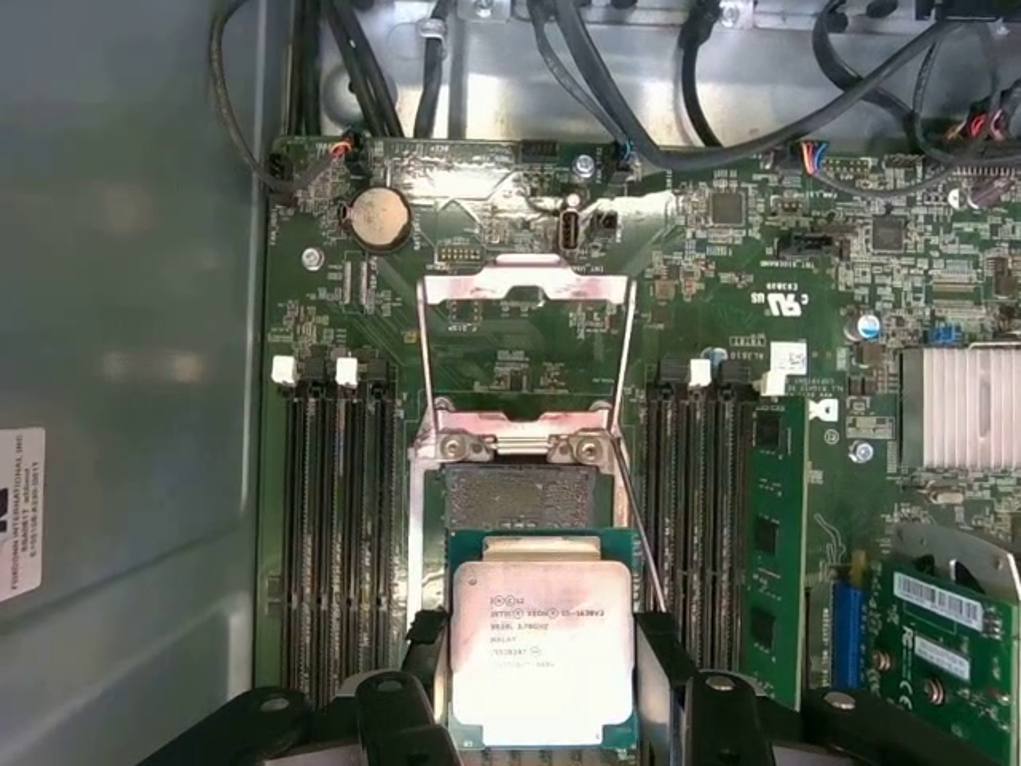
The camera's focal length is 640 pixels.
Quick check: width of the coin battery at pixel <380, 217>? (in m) About 0.023 m, judging by the image.
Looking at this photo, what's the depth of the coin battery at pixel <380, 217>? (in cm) It's 21.6 cm away.
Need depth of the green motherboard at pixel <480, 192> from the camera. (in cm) Approximately 22.3 cm.
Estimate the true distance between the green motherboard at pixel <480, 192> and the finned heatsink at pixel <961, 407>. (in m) Looks like 0.181 m.
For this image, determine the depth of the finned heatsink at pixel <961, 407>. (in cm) The depth is 21.4 cm.
